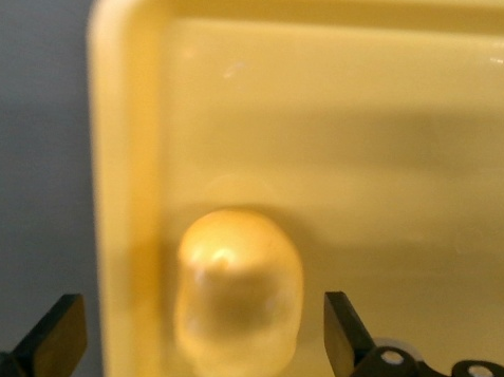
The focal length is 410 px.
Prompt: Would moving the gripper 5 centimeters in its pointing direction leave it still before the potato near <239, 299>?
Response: no

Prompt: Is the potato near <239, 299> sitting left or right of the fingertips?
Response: right

